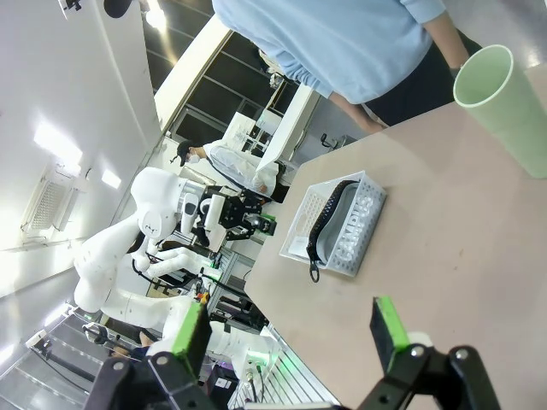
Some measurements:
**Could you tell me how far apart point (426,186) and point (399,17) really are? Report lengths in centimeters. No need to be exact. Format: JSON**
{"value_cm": 37}

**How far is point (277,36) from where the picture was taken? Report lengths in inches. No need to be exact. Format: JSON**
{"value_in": 27}

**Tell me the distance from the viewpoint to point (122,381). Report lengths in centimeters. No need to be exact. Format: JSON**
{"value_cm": 8}

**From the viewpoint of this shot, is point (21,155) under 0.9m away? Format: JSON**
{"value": false}

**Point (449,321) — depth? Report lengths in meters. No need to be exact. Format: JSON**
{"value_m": 0.34}

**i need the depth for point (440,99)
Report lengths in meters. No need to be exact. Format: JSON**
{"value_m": 0.66}

